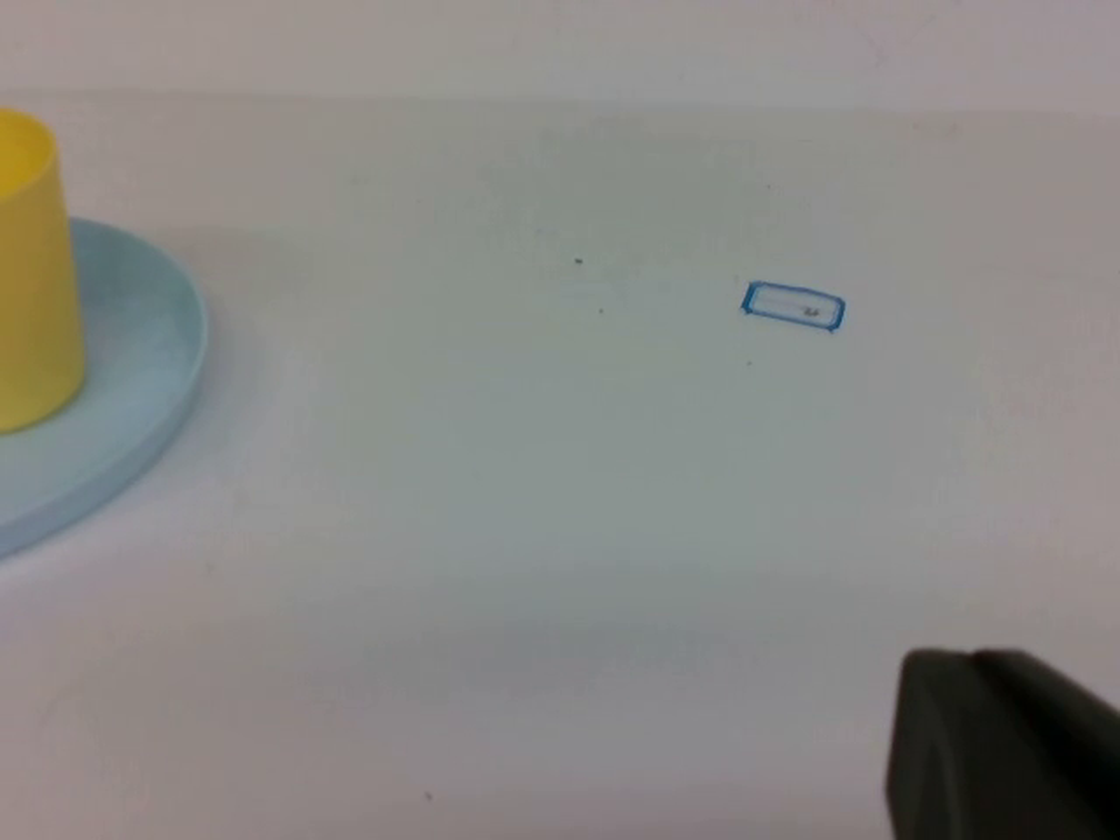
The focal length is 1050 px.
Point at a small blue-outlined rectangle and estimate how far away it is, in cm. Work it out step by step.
Location: (791, 307)
Edges: (746, 294), (843, 315)
Span in the image = √((843 − 746)² + (315 − 294)²) = 99 px
Real span ≈ 3.6 cm
Depth = focal length × real span ÷ span in the image = 1050 × 3.6 ÷ 99 = 38.2 cm
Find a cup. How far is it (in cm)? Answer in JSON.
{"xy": [32, 282], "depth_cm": 28.7}
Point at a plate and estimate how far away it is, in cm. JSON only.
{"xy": [132, 375], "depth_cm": 33.9}
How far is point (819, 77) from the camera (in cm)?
51.7
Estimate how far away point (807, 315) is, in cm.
38.7
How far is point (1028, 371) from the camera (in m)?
0.367
